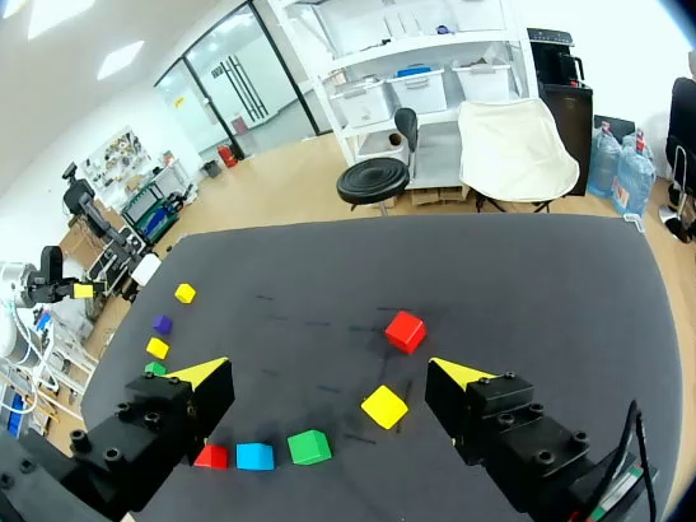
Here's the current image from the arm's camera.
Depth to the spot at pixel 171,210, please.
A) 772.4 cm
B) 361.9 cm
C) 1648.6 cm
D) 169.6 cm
B
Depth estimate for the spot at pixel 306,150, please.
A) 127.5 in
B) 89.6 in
A
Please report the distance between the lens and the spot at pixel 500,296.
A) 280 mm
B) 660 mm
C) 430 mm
A
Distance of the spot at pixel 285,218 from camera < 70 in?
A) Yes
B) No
B
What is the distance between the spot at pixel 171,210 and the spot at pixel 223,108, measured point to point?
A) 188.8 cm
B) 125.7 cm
A
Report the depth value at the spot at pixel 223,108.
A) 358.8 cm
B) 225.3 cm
A
